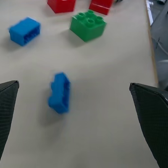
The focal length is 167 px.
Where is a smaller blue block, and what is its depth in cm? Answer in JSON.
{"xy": [59, 93], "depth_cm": 12.8}
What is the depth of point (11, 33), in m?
0.179
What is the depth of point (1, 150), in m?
0.073
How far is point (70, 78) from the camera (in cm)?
15.5
